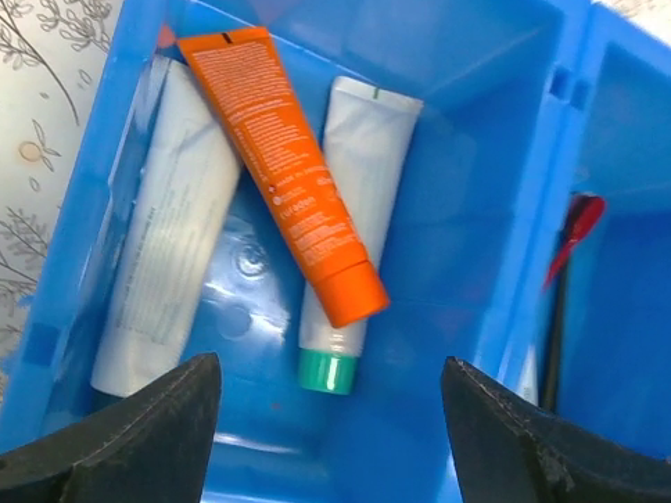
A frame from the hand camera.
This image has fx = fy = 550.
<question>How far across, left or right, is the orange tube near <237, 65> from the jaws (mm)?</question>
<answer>Left 44 millimeters.</answer>
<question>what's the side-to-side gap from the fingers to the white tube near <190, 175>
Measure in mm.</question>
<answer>Left 64 millimeters.</answer>
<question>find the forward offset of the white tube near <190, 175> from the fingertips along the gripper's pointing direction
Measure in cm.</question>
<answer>11.8 centimeters.</answer>
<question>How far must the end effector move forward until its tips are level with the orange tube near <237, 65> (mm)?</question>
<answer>160 millimeters.</answer>
